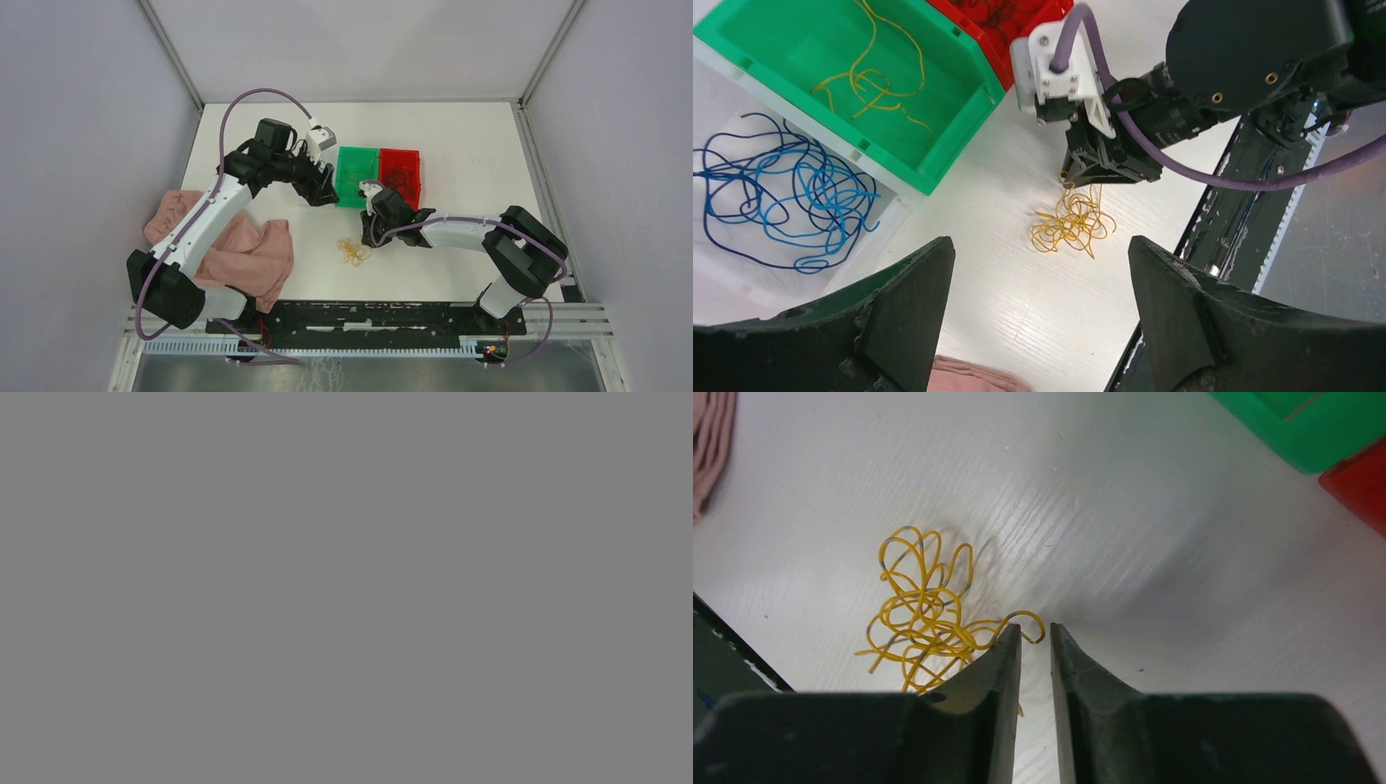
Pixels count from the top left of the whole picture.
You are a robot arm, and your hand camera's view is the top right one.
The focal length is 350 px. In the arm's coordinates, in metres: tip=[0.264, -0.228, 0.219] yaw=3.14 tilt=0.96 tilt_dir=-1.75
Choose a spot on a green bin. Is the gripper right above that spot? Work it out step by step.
Green bin: pixel (938, 163)
Where the gripper would land: (990, 228)
Gap right in the picture ≈ -0.049 m
Gap up in the picture ≈ 0.058 m
Picture right, in the arm's axes = (cos(yaw), sin(yaw)) = (cos(3.14), sin(3.14)) = (-1.000, 0.002)
Picture up, in the arm's axes = (-sin(yaw), cos(yaw)) = (-0.002, -1.000)
Move = gap right × picture right + gap up × picture up = -0.049 × (-1.000, 0.002) + 0.058 × (-0.002, -1.000) = (0.049, -0.058) m
Goal = tip + move = (0.264, -0.228) + (0.049, -0.058) = (0.313, -0.286) m
Length of the move = √(0.049² + (-0.058)²) = 0.076 m
Lined up (within 0.02 m)? 0.076 ≥ 0.02, so no
